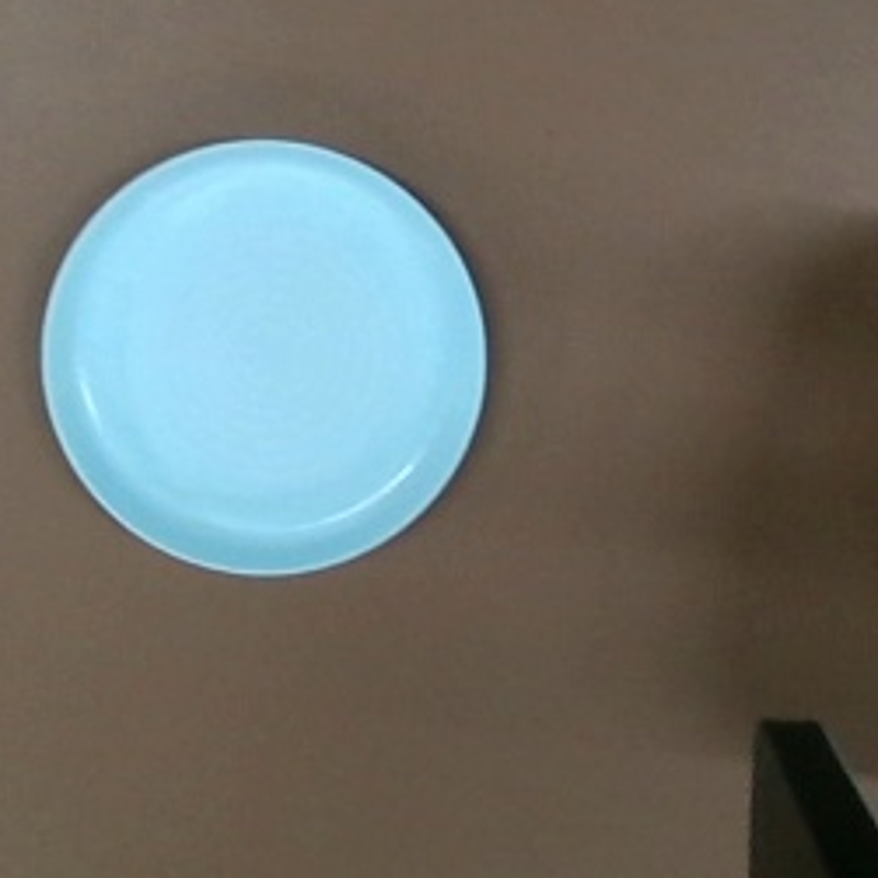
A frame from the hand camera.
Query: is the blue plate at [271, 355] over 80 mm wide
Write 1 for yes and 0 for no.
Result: 1
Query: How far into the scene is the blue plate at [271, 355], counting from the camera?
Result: approx. 23 in
